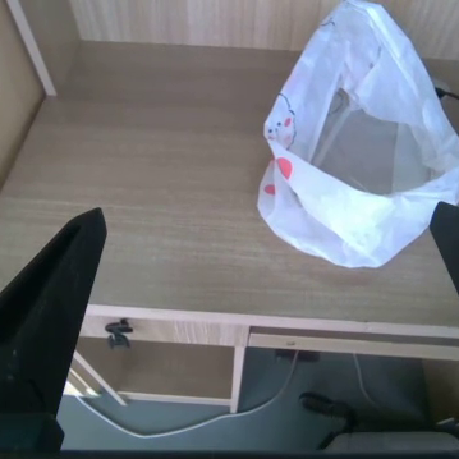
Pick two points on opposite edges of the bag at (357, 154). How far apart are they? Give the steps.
Real size ≈ 23.4 cm
Edges: (291, 74), (421, 232)
Size in the image = √((421 - 291)² + (232 - 74)²) = 205 px
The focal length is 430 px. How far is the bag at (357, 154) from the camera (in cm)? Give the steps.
Depth = focal length · real size / size in the image = 430 · 23.4 / 205 = 49.1 cm
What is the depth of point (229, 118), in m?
0.599
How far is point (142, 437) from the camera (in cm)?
101.2
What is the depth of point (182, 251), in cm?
47.7
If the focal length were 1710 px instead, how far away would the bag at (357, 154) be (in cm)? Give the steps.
Depth = focal length · real size / size in the image = 1710 · 23.4 / 205 = 195.2 cm
